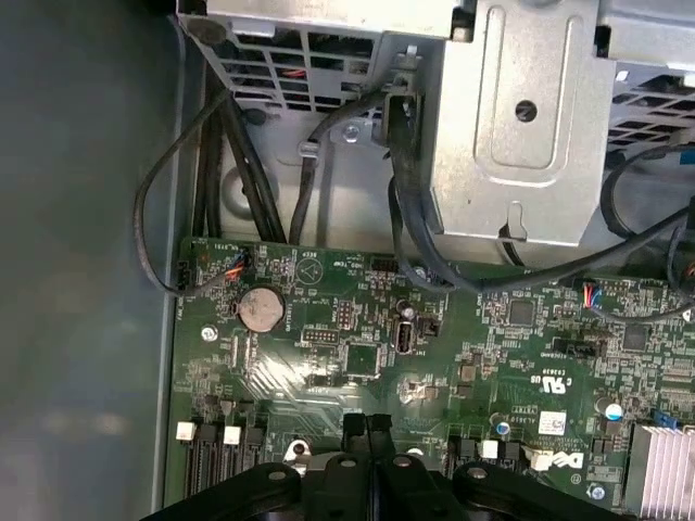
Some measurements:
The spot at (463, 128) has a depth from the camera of 12 centimetres.
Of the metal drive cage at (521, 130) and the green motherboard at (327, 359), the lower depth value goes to the metal drive cage.
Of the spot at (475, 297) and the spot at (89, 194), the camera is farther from the spot at (475, 297).
